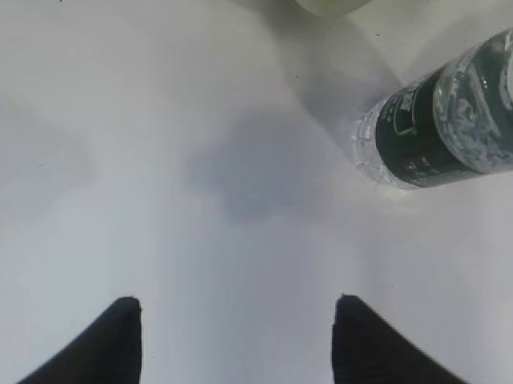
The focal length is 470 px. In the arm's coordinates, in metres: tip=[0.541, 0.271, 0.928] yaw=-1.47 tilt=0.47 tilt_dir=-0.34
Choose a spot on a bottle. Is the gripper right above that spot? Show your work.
Bottle: at (461, 124)
Where the gripper would land: (180, 277)
Error right in the picture ≈ 0.104 m
Error up in the picture ≈ 0.070 m
Picture right, in the arm's axes = (cos(yaw), sin(yaw)) = (cos(-1.47), sin(-1.47)) = (0.101, -0.995)
Picture up, in the arm's axes = (-sin(yaw), cos(yaw)) = (0.995, 0.101)
Move = error right * picture right + error up * picture up = 0.104 * (0.101, -0.995) + 0.070 * (0.995, 0.101) = (0.080, -0.096) m
New position = tip + move = (0.541, 0.271) + (0.080, -0.096) = (0.621, 0.175) m
Distance to move = sqrt(0.080^2 + (-0.096)^2) = 0.125 m
Lined up (within 0.02 m)? 0.125 >= 0.02, so no
